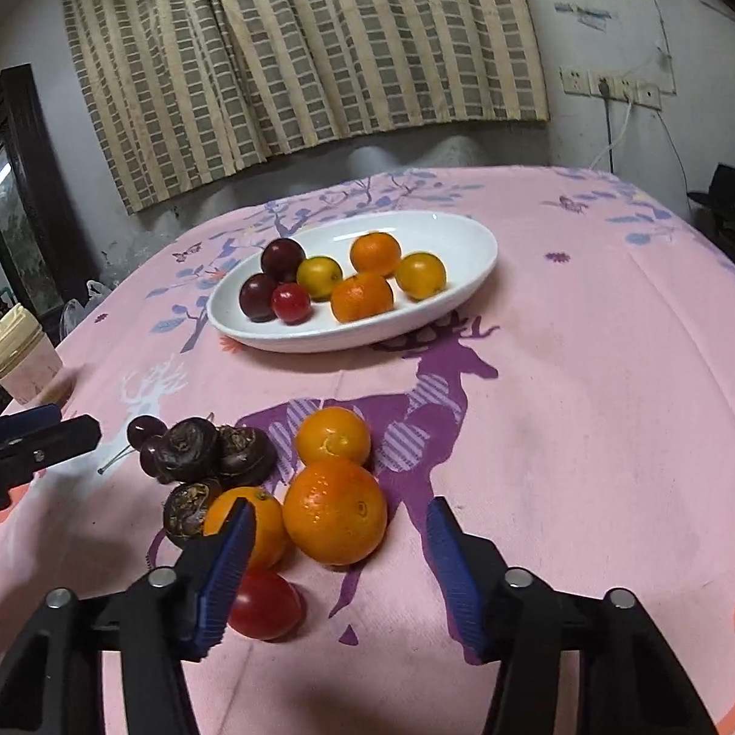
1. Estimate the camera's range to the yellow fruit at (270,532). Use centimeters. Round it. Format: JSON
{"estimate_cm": 14}
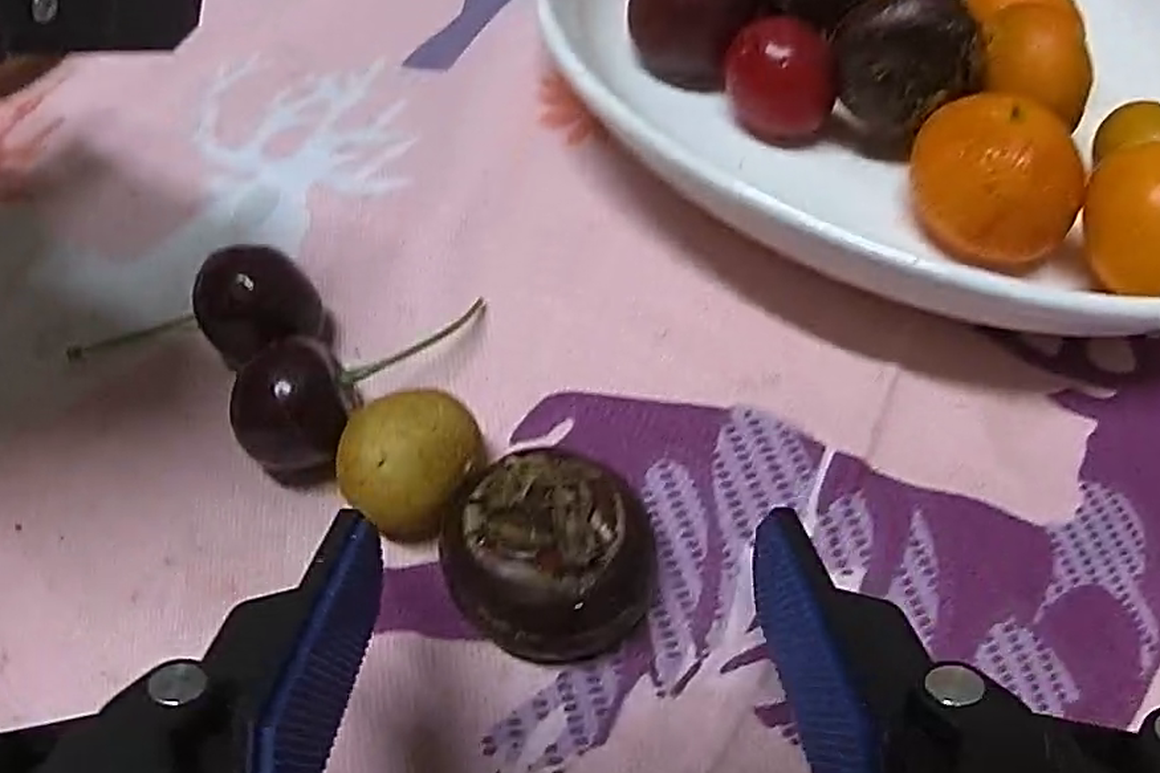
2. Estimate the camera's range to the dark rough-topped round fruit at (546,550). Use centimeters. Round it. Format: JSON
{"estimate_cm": 13}
